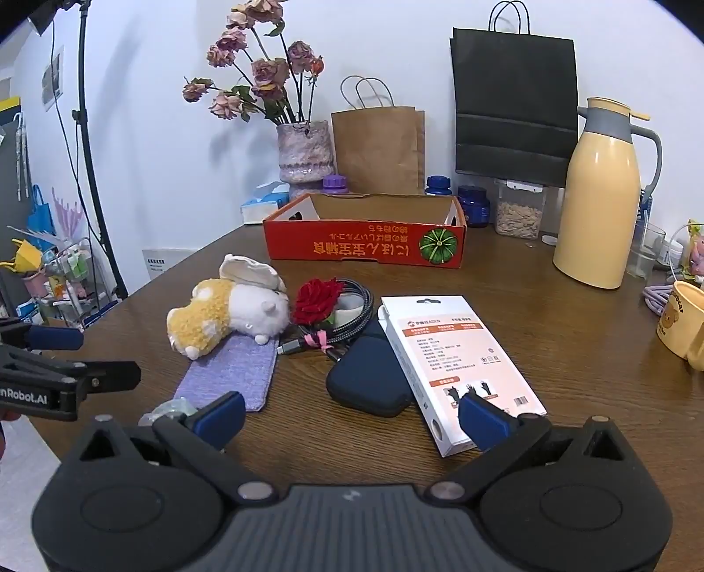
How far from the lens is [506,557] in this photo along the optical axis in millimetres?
36

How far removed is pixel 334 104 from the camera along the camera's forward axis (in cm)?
68.1

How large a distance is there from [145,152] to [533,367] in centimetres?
134.8

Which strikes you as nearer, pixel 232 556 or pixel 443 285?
pixel 232 556

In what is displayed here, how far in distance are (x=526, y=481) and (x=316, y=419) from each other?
22.0 cm

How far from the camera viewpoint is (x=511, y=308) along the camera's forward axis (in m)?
0.386

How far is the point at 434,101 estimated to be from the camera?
607 millimetres

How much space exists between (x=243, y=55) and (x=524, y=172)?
791 mm

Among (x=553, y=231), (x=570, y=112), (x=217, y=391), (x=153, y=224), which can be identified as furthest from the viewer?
(x=153, y=224)

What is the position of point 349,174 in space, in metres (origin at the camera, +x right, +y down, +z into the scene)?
(-0.008, -0.335, 0.714)

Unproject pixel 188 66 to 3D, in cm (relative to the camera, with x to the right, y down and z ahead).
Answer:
(-52.1, -80.1, 70.6)

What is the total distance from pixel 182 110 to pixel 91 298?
1278 millimetres

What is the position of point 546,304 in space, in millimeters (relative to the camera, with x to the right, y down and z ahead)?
(265, -19, 391)

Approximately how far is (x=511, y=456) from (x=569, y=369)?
11.35 inches

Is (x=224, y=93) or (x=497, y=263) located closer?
(x=497, y=263)

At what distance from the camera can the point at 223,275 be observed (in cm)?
34.7

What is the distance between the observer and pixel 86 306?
1.413 m

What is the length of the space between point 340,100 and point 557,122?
0.502 meters

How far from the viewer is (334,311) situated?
1.086ft

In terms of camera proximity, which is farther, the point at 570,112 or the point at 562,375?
the point at 570,112

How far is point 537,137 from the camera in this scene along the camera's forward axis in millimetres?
483

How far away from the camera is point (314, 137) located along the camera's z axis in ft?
2.124

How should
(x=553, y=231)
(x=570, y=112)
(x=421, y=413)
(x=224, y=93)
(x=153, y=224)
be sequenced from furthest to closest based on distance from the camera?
(x=153, y=224) > (x=553, y=231) > (x=224, y=93) > (x=570, y=112) > (x=421, y=413)
